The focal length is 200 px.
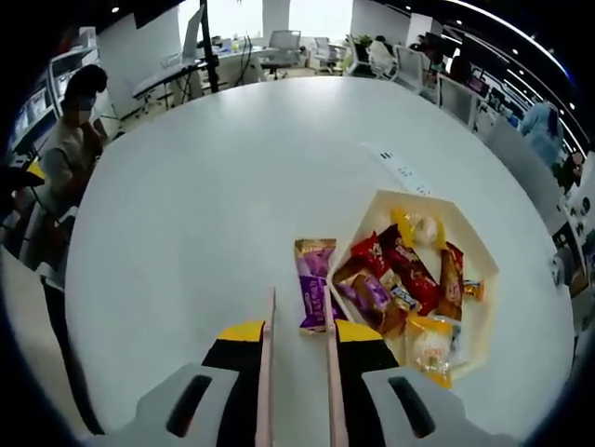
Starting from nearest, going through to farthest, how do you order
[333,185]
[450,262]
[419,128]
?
[450,262] → [333,185] → [419,128]

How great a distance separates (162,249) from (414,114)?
0.646 m

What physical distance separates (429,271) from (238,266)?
0.642 feet

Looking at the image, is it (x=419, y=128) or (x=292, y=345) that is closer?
(x=292, y=345)

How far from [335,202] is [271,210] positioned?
0.241ft

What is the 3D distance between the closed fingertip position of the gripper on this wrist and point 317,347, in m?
0.044

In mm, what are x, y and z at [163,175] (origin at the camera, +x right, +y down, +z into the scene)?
(-216, -85, 244)

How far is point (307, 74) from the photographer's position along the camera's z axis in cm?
304.0

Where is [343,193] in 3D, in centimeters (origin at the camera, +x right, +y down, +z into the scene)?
(5.1, -4.4, 23.1)

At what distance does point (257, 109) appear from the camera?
359mm

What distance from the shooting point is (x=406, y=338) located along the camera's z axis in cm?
12.9

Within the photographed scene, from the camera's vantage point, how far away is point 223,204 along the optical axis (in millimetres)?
215

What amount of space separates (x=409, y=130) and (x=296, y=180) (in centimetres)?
31.6

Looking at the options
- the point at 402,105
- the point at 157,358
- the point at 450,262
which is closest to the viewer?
the point at 157,358

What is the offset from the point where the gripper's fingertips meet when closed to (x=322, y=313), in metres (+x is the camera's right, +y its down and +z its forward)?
(0.005, 0.009, 0.013)

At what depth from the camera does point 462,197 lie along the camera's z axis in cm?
24.7

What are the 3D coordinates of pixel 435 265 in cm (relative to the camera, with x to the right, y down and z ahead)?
(14.7, 3.9, 17.6)

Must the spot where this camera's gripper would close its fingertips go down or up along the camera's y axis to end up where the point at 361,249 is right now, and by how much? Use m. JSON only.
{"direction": "up", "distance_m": 0.039}

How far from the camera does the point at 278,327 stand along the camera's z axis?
14.9 cm

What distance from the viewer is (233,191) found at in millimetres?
226

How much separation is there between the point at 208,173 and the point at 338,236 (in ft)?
0.632

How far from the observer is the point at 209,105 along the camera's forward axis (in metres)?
0.389

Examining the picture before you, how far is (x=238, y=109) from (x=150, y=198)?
276mm

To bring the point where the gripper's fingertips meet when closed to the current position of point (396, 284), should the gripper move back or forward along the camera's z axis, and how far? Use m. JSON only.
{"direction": "forward", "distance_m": 0.028}

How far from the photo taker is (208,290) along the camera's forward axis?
0.162m

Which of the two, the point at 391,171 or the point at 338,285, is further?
the point at 391,171

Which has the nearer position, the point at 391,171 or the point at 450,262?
the point at 450,262
